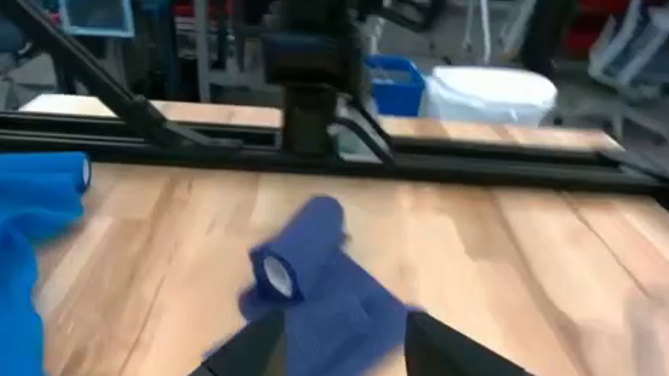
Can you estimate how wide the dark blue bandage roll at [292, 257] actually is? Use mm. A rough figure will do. 41
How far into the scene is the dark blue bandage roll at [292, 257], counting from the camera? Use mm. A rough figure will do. 296
